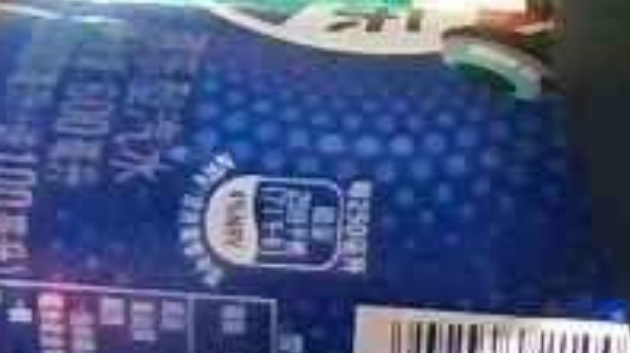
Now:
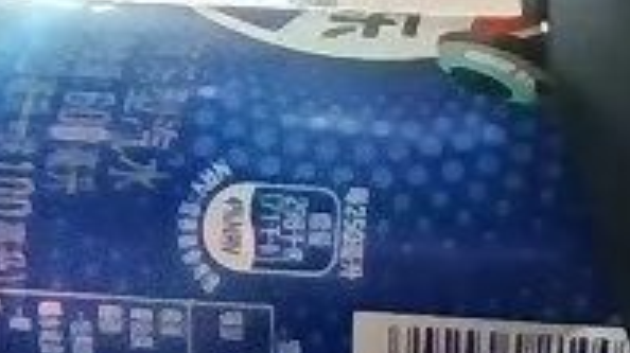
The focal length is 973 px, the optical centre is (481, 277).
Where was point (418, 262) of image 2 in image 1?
moved
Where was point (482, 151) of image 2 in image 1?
moved
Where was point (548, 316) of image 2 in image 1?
moved
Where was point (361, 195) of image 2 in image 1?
moved
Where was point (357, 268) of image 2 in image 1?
moved
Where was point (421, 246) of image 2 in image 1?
moved
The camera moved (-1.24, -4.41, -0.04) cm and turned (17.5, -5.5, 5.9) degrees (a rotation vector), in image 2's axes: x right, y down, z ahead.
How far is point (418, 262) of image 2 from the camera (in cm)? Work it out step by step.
Match in image 1: it moved, so can't triangulate
Depth by eye ≈ 7.4 cm
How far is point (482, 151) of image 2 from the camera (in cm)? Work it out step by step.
Match in image 1: it moved, so can't triangulate
Depth by eye ≈ 7.7 cm
